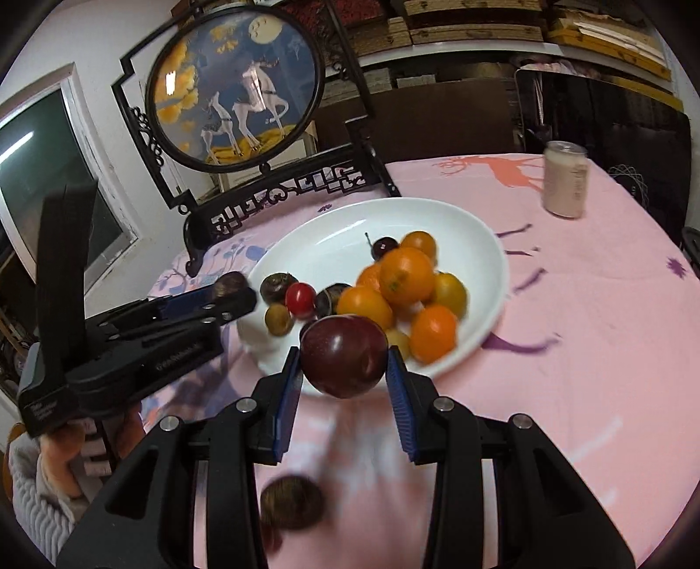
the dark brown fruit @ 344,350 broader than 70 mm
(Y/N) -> N
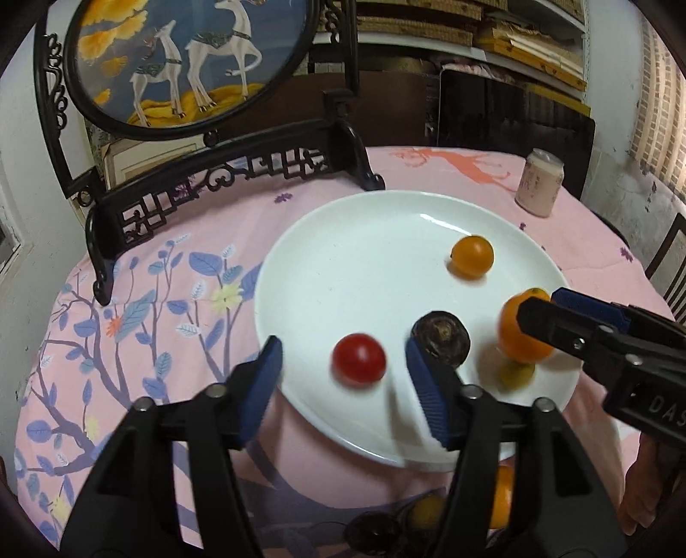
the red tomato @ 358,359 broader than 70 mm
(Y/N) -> N
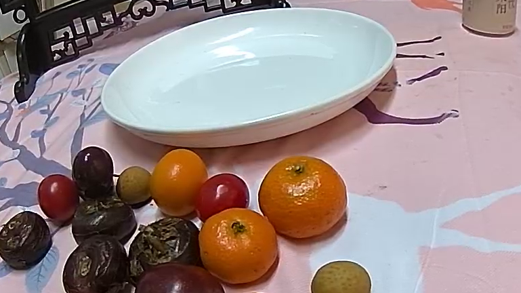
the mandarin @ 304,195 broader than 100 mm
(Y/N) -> N
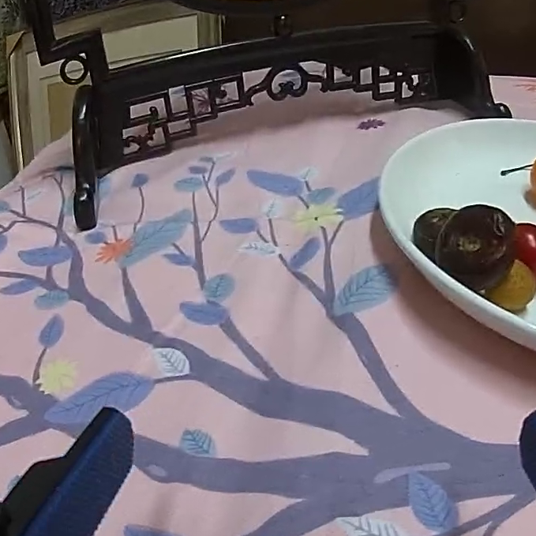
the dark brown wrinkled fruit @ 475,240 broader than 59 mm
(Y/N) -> N
